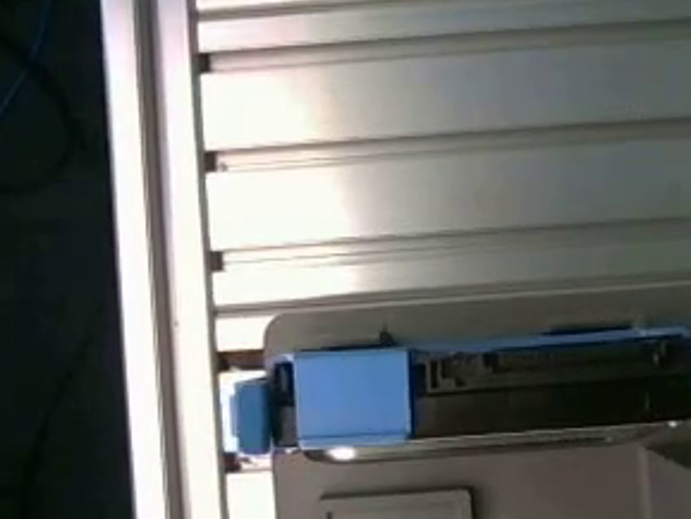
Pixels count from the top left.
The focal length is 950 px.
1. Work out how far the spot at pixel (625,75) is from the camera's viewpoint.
14.5in.
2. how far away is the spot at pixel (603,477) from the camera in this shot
13.8in.
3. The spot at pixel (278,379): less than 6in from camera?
No.
